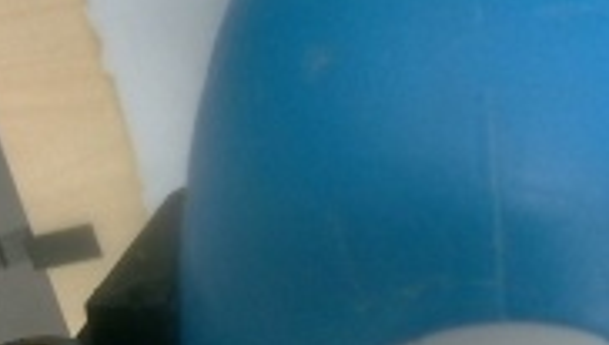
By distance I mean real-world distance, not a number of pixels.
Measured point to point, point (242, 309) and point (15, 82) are 38.7 cm apart.
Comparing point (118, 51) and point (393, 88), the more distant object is point (118, 51).
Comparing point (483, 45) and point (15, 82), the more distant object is point (15, 82).
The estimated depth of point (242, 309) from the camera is 7.1 cm.
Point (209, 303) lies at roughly 7.4 cm from the camera.
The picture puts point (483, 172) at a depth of 6.4 cm.
